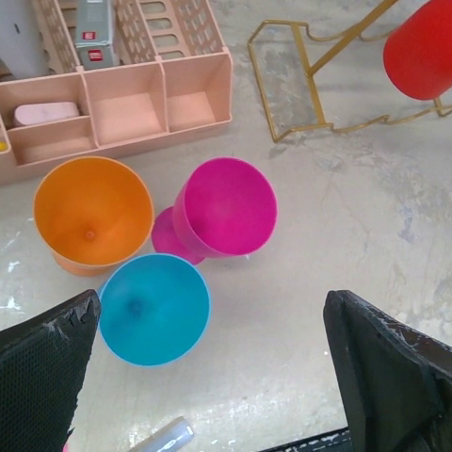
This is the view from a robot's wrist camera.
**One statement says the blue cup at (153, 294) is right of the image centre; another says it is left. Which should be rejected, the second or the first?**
The first.

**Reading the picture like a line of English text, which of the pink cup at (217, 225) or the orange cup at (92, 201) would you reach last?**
The pink cup.

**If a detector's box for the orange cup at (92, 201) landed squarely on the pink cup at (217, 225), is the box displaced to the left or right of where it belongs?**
Right.

